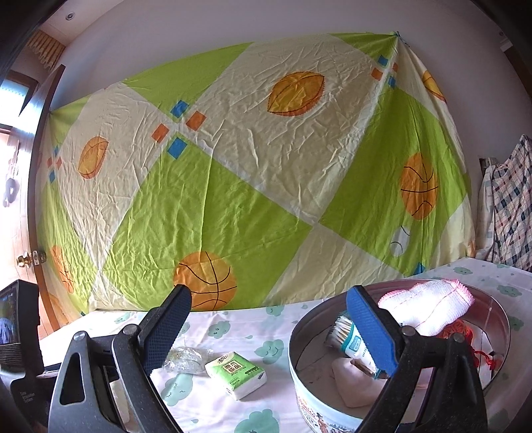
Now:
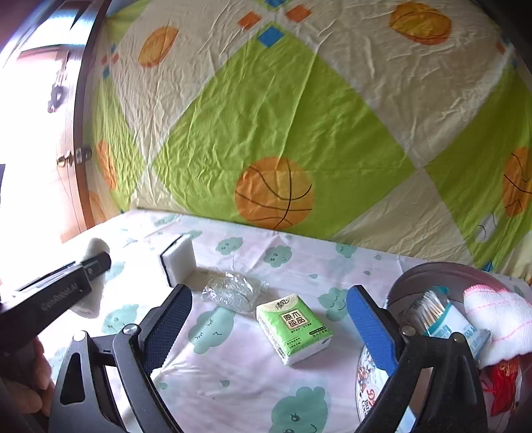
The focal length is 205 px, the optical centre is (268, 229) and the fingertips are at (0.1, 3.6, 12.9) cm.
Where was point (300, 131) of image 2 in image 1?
[210, 227]
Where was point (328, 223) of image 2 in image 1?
[254, 293]
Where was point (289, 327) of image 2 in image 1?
[229, 372]
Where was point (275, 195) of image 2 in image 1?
[204, 282]
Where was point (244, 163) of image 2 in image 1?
[175, 261]
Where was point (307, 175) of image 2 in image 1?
[224, 260]
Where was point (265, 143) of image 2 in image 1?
[187, 242]
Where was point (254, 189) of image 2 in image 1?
[187, 281]
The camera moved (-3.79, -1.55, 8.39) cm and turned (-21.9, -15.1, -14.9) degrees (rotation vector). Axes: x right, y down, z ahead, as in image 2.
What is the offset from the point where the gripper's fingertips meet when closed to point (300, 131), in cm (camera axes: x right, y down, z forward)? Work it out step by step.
Match in image 1: (210, 227)
Lens distortion: too large to triangulate
Estimated depth ≈ 29.2 cm
Right of the camera ≈ 5.0 cm
Down from the camera ≈ -15.4 cm
Offset = (right, down, depth) - fingertips = (5.0, -15.4, 29.2) - (0.1, 3.6, 12.9) = (4.9, -19.0, 16.3) cm
Is that point where the fingertips would close? no
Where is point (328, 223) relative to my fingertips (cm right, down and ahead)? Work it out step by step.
Match in image 1: (254, 293)
Lens distortion: too large to triangulate
Estimated depth ≈ 36.7 cm
Right of the camera ≈ 11.1 cm
Down from the camera ≈ -1.0 cm
Offset = (right, down, depth) - fingertips = (11.1, -1.0, 36.7) - (0.1, 3.6, 12.9) = (11.0, -4.6, 23.8) cm
Is that point where the fingertips would close? no
